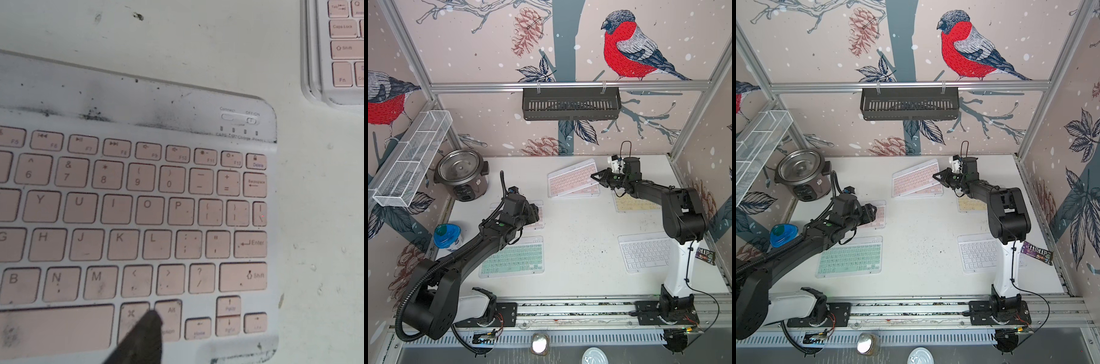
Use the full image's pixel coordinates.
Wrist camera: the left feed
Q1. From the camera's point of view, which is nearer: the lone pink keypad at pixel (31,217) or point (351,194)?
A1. Going with the lone pink keypad at pixel (31,217).

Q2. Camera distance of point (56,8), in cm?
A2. I'd estimate 20.0 cm.

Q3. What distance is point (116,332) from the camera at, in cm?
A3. Roughly 17.7 cm.

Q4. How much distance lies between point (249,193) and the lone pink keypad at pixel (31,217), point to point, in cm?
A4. That's roughly 11.1 cm.

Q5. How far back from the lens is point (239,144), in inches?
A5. The depth is 7.9 in.

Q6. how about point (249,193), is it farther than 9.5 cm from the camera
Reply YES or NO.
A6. YES

